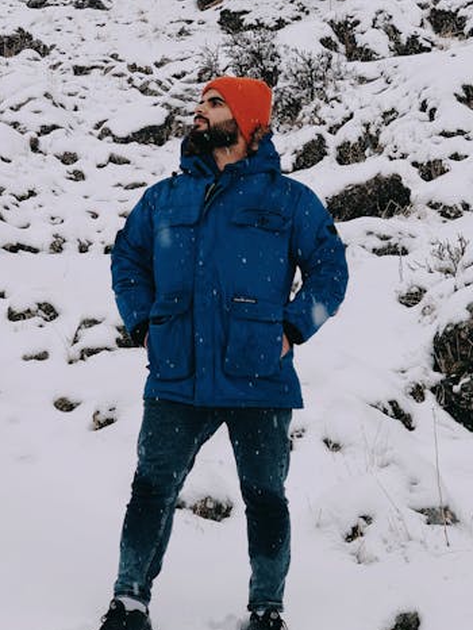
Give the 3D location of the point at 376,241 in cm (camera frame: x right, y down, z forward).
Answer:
(132, -69, 662)

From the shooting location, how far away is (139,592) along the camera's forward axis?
2.37 meters

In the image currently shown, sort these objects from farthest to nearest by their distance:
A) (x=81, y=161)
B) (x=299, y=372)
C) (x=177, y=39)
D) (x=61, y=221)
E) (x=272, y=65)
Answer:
1. (x=177, y=39)
2. (x=272, y=65)
3. (x=81, y=161)
4. (x=61, y=221)
5. (x=299, y=372)

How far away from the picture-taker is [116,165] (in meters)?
9.46

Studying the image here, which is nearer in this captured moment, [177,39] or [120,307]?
[120,307]

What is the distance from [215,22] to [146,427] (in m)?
14.7

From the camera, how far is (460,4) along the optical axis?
38.5ft

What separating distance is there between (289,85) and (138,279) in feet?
29.8

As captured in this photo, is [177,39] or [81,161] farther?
[177,39]

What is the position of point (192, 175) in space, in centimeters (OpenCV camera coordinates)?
(-16, -51, 256)

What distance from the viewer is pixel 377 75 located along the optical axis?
413 inches

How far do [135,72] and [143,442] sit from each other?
1195 centimetres

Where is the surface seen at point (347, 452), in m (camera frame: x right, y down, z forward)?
(0.62, 0.77, 3.82)

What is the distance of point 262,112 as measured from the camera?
2640 millimetres

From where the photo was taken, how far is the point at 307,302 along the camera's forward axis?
2368mm

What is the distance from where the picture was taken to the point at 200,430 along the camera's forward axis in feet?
7.93

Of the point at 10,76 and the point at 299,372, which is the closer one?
the point at 299,372

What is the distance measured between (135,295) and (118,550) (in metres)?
1.25

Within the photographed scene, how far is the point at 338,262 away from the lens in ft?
8.11

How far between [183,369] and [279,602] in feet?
3.00

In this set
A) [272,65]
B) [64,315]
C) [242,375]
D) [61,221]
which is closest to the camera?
[242,375]

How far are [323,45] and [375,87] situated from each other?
80.6 inches

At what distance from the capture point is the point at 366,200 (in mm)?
7228
